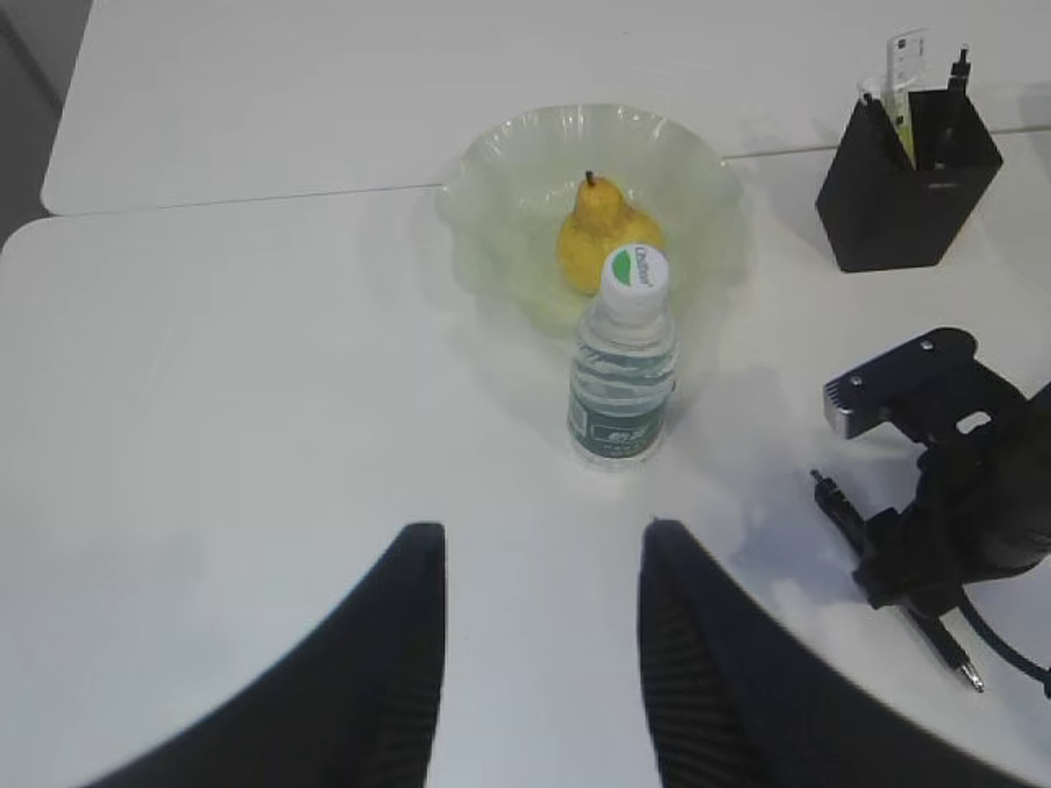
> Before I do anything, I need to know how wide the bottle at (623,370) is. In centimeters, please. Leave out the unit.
5.3
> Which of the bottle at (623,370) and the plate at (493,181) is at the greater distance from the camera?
plate
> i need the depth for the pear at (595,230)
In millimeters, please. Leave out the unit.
538
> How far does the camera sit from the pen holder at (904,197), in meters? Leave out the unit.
0.530
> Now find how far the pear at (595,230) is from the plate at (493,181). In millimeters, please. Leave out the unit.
111
